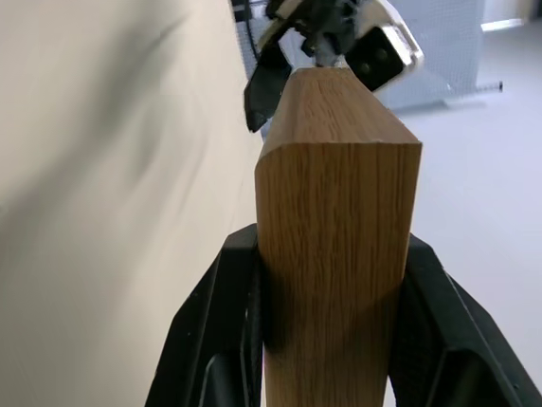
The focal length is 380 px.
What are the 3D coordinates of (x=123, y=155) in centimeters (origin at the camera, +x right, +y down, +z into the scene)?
(-9.2, -3.0, 23.4)

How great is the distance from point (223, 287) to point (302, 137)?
1.20 inches

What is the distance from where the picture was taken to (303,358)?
7.8cm

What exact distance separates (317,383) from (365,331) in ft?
0.057

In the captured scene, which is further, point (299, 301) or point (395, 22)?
point (395, 22)

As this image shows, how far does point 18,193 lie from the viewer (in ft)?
0.501

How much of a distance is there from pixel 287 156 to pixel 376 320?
37 mm

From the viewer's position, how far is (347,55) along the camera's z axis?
0.839 ft

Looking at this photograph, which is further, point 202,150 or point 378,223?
point 202,150

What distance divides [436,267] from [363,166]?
0.026 meters

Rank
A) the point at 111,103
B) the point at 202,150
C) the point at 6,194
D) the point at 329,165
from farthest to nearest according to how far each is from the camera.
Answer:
the point at 202,150, the point at 111,103, the point at 6,194, the point at 329,165

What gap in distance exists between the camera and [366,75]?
10.05 inches

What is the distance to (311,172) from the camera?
6.4 centimetres

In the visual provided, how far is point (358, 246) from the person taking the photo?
68 mm

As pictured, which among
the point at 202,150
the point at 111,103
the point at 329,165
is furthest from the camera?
the point at 202,150

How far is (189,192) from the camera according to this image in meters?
0.329

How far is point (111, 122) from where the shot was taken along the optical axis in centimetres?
22.6

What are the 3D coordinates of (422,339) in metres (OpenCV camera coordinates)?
(0.025, 0.023, 0.062)

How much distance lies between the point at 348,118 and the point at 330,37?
0.159 m

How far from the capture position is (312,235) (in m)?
0.068

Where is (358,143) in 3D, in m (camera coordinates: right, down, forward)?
(0.015, -0.010, 0.062)

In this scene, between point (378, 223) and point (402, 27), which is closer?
point (378, 223)

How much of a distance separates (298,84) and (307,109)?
0.036 metres
